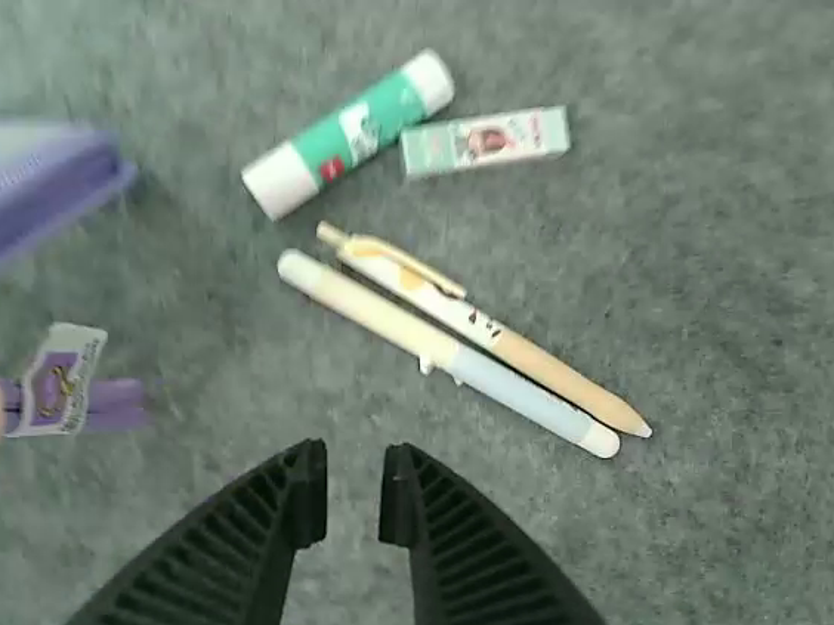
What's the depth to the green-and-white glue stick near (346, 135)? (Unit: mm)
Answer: ~242 millimetres
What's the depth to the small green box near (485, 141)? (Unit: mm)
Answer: ~247 millimetres
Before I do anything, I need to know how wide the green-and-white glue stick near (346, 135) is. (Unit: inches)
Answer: ~0.8 inches
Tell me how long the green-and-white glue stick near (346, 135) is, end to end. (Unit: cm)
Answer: ~8.6 centimetres
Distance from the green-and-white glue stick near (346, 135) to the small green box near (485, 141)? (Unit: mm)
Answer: ~51 millimetres
